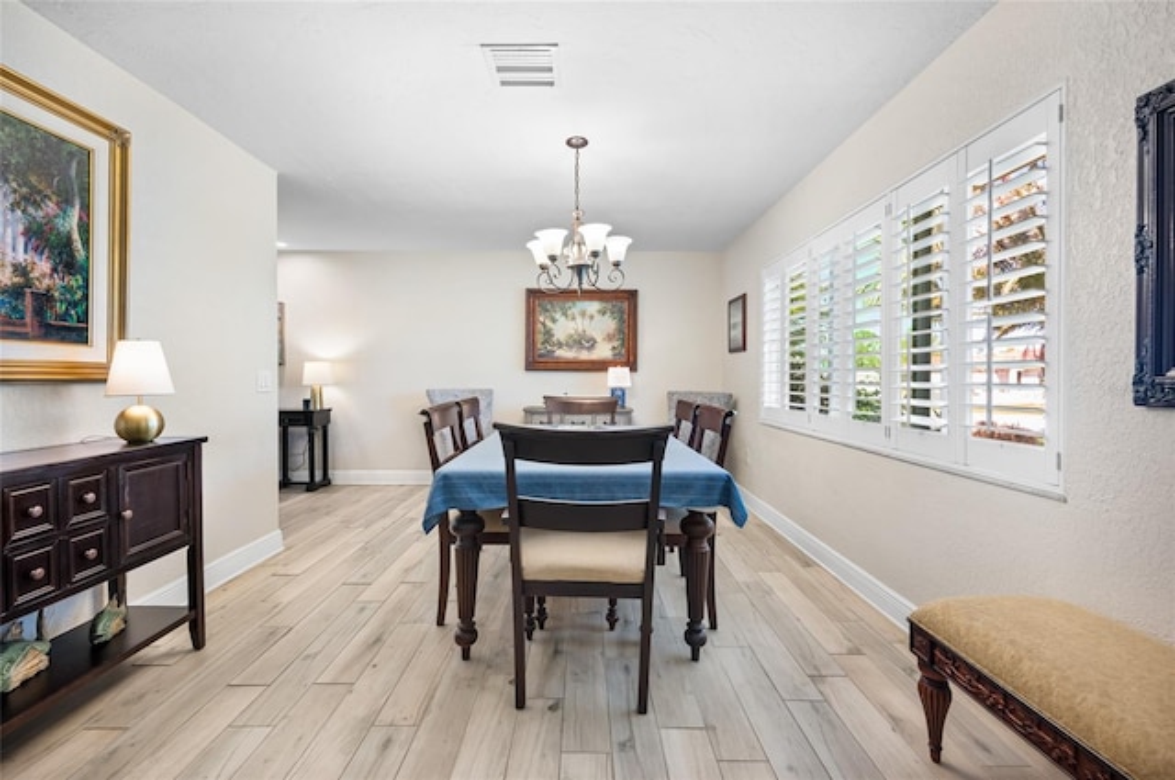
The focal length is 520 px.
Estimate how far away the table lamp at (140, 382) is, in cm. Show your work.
Edge pixels: (140, 339), (140, 444)
Real size ≈ 39.0 cm
Size in pixels = 444 - 339 = 105 px
Depth = focal length × real size / size in pixels = 520 × 39.0 / 105 = 193.1 cm
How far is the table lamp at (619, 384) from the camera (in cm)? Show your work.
Edge pixels: (619, 366), (619, 407)
Real size ≈ 38.6 cm
Size in pixels = 407 - 366 = 41 px
Depth = focal length × real size / size in pixels = 520 × 38.6 / 41 = 489.6 cm
